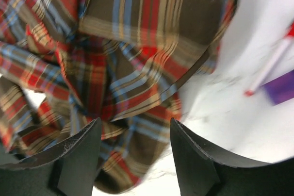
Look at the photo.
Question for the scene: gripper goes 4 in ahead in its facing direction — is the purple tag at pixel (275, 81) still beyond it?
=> no
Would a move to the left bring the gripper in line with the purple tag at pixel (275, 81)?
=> no
